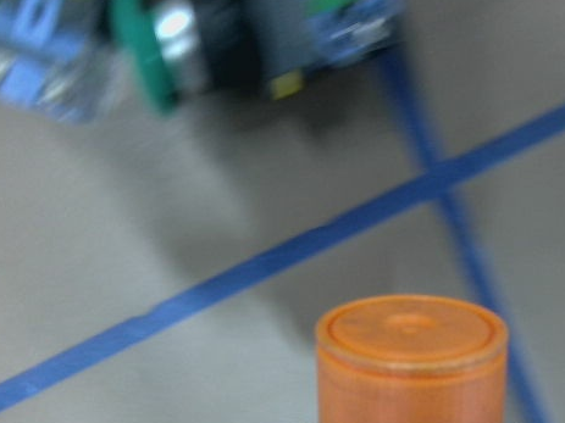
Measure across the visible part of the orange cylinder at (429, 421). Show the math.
Real size ≈ 4.5 cm
Opposite edges: (320, 421), (502, 421)
Size in pixels = 502 - 320 = 182 px
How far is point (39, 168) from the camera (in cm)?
19.5
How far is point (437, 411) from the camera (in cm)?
12.8
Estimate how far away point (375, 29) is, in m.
0.176
